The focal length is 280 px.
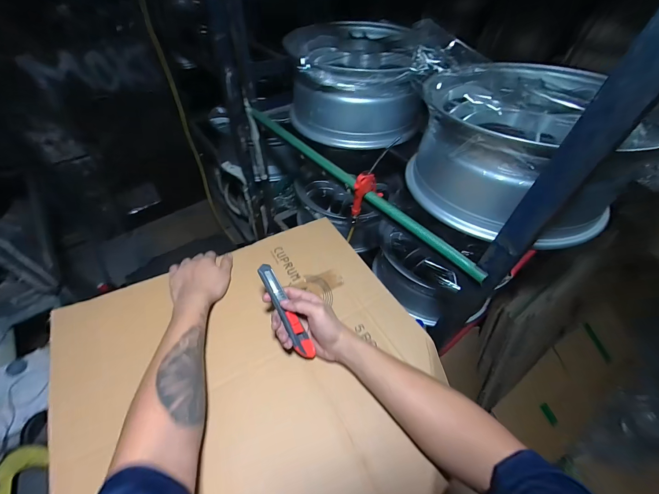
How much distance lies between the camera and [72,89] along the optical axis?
1.633 m

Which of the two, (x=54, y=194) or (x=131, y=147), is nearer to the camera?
(x=54, y=194)

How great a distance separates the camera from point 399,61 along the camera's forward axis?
2.618ft

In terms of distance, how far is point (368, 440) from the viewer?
38.8 centimetres

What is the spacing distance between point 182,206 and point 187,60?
1.178 meters

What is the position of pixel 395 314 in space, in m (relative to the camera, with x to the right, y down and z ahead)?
(0.120, 0.122, 0.516)

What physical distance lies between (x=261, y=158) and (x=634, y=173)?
1.065m

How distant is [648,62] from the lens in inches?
10.74

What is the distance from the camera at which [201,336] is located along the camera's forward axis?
436 mm

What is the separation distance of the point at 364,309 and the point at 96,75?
217.2cm

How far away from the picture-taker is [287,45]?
2.852 ft

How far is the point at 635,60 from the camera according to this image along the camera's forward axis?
28.0 centimetres

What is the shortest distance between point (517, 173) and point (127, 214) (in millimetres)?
2560

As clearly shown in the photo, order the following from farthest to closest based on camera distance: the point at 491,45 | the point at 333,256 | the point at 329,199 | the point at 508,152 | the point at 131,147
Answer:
the point at 131,147 → the point at 329,199 → the point at 491,45 → the point at 333,256 → the point at 508,152

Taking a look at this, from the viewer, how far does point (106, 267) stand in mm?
2123

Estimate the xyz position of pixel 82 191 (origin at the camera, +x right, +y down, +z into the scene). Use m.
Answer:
(-1.651, -0.371, 1.902)

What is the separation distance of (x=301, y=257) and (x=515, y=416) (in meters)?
1.686

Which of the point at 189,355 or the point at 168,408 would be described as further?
the point at 189,355

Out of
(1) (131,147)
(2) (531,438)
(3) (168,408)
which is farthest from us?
(1) (131,147)

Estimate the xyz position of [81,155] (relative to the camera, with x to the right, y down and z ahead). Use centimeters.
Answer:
(-158.4, -58.7, 182.2)

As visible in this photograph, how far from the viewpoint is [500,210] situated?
557mm

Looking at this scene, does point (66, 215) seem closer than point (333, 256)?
No

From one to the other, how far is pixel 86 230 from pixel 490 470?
8.390ft
